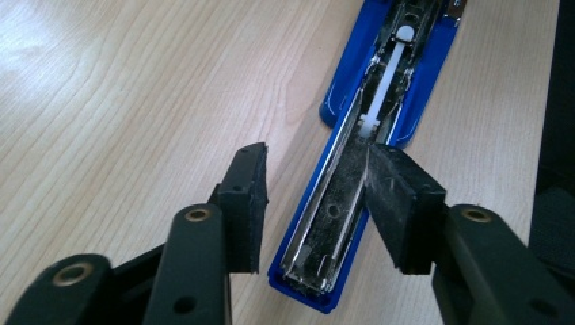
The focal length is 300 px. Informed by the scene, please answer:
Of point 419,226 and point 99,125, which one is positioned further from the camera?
point 99,125

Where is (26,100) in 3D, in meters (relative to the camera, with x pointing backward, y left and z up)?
(-0.161, 0.144, 0.034)

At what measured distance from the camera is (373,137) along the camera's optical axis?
12.1 centimetres

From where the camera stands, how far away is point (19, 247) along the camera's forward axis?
13.5 centimetres

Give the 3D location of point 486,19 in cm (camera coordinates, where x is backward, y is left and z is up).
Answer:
(-18.5, -12.6, 9.1)

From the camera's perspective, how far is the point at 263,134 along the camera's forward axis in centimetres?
15.6

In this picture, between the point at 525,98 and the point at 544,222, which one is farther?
the point at 544,222

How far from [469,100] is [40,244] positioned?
0.231 m

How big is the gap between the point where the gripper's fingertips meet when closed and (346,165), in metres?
0.013

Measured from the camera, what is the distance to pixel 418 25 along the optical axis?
0.142 meters

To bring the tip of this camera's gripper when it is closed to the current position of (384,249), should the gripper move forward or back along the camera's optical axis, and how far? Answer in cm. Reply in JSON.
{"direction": "forward", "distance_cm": 2.4}

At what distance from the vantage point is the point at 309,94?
0.539 feet

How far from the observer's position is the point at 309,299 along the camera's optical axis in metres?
0.099

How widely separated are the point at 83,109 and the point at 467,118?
210mm

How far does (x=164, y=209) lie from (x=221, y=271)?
0.324 ft

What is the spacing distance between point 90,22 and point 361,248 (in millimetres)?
207

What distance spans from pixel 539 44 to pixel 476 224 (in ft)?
0.592

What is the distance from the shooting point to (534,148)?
0.508ft

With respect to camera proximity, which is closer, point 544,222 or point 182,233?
point 182,233

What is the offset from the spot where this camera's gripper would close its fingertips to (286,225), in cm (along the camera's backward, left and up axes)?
(-2.8, 1.0, -2.8)

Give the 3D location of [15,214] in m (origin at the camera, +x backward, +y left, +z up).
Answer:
(-0.140, 0.130, -0.025)

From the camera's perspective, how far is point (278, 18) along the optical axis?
0.184 metres

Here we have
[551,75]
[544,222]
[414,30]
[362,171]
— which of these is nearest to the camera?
[362,171]

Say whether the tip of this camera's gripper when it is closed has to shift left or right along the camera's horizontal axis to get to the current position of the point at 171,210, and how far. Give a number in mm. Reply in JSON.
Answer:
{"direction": "left", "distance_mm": 66}

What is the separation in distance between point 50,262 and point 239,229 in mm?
116

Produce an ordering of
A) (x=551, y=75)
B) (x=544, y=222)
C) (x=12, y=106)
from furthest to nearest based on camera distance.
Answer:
(x=551, y=75) > (x=544, y=222) > (x=12, y=106)

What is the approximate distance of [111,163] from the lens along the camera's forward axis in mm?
149
